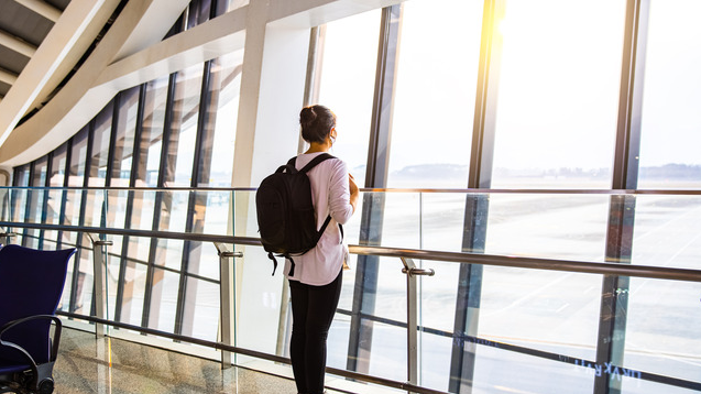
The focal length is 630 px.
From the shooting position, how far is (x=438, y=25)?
6.68 m

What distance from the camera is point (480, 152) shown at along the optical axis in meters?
5.98

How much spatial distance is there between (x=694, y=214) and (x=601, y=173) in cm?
145

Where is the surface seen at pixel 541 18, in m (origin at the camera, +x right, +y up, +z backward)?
(1.72, 1.61, -5.81)

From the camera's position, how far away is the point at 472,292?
12.2 ft

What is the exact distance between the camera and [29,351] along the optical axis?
3028 millimetres

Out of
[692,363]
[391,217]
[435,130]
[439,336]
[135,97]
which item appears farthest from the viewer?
[135,97]

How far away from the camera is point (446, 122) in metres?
6.38

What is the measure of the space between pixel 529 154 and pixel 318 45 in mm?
3620

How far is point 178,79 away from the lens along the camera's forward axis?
11.4m

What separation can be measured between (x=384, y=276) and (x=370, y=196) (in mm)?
795

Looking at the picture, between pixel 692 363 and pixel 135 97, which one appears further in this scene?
pixel 135 97

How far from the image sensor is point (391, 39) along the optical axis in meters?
7.23

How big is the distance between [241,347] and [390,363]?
1047 mm

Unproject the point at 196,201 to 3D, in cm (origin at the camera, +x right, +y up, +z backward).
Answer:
(-131, -4, -535)

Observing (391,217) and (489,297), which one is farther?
(391,217)

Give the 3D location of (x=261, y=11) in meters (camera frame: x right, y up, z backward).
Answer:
(-1.11, 2.31, -7.89)

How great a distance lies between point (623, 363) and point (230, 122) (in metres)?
7.56

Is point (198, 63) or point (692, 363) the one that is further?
point (198, 63)

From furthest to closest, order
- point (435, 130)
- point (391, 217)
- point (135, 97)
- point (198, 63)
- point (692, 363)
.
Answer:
1. point (135, 97)
2. point (198, 63)
3. point (435, 130)
4. point (391, 217)
5. point (692, 363)

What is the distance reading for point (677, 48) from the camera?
16.2ft

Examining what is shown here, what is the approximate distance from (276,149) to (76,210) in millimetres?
2637

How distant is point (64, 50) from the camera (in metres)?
10.7
